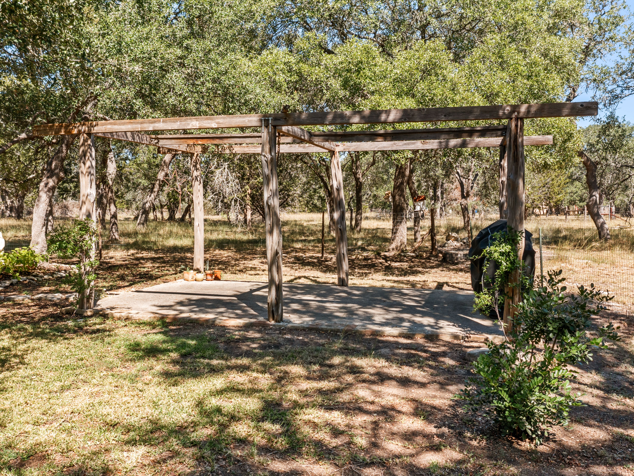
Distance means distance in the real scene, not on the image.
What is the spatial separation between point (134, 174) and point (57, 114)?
27884mm

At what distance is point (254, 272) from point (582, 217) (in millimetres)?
39824

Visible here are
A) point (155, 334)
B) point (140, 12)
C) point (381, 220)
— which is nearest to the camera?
point (155, 334)

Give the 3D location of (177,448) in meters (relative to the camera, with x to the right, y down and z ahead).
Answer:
(-1.00, 1.50, 3.25)

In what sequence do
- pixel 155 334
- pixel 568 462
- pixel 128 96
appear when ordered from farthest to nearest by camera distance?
pixel 128 96 > pixel 155 334 > pixel 568 462

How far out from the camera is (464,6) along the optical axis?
13.0 metres

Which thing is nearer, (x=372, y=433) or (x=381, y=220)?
(x=372, y=433)

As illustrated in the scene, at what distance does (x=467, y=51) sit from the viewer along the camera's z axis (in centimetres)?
1424

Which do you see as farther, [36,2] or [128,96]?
[128,96]

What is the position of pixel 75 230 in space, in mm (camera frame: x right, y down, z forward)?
(-3553, -113, 6681)

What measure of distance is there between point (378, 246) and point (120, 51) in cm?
1236

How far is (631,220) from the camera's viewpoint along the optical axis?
36921mm

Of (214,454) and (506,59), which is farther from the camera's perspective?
(506,59)

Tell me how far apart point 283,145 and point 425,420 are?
7140 millimetres

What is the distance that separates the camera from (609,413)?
153 inches

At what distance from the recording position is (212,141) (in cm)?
901

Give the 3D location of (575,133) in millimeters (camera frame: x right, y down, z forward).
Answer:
(7476, -3023, 13004)

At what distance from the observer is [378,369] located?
4.83m

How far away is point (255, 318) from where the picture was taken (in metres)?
6.78

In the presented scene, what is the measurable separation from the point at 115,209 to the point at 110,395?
18176 mm

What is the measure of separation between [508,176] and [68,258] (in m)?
6.57

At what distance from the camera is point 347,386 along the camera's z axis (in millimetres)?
4349

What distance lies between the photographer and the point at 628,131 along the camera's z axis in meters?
32.6
